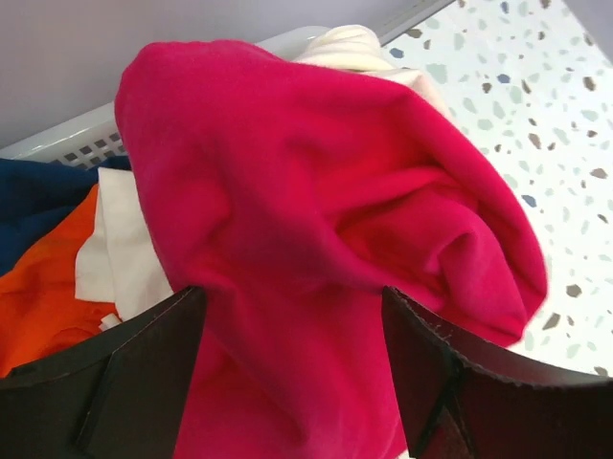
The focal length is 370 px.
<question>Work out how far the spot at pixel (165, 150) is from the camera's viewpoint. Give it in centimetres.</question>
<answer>approximately 12.7 cm</answer>
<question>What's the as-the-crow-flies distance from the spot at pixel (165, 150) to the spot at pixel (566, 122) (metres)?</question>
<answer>approximately 0.478 m</answer>
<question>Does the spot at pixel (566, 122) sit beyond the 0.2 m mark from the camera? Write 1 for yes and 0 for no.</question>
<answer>1</answer>
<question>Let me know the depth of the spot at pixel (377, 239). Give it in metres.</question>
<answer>approximately 0.173 m</answer>
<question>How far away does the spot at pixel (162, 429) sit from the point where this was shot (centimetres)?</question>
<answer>approximately 10.5 cm</answer>
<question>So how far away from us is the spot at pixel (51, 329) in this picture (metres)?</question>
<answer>approximately 0.224 m</answer>
